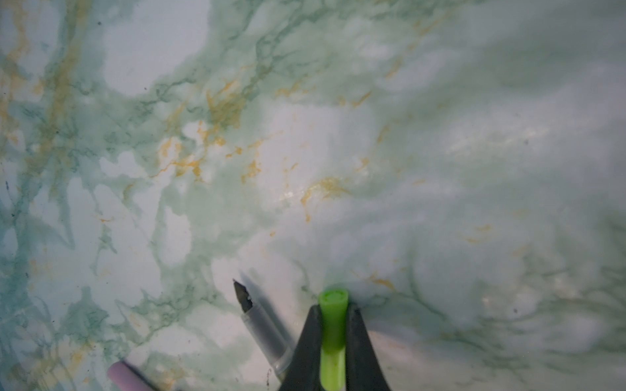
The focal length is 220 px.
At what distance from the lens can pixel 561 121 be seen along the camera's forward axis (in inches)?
2.21

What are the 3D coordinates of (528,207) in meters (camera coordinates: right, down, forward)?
(0.066, 0.003, 0.063)

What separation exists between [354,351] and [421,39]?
9.4 cm

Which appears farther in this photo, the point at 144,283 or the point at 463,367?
the point at 144,283

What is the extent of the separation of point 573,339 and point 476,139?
6.8cm

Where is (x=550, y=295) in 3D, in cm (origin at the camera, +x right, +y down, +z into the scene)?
(7.6, 3.0, 6.5)

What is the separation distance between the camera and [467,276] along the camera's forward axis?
7.4cm

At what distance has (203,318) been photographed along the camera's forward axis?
14.2 cm

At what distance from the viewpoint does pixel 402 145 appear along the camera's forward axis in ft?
0.246

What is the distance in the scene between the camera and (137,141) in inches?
5.27

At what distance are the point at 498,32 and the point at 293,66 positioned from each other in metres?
0.067

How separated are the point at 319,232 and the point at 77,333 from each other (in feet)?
0.887

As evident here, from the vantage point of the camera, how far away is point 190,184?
0.123m

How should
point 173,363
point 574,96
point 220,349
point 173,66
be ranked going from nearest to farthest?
point 574,96, point 173,66, point 220,349, point 173,363

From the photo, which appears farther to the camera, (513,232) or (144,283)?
(144,283)

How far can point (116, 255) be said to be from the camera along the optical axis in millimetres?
168

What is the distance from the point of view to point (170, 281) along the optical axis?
14.8 cm
